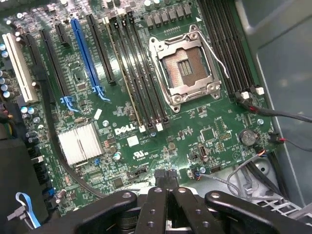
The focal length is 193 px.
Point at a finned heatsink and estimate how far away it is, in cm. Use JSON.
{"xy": [80, 142], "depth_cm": 23.8}
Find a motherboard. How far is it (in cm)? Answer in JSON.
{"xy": [147, 141], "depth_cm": 25.1}
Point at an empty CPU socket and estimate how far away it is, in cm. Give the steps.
Pixel: (185, 65)
Edges: (174, 37), (195, 98)
Size in the image = √((195 − 174)² + (98 − 37)²) = 65 px
Actual size ≈ 8.4 cm
Depth = focal length × actual size / size in the image = 193 × 8.4 / 65 = 24.9 cm
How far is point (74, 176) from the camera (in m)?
0.24
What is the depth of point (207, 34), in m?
0.25
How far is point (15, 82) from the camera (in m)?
0.24
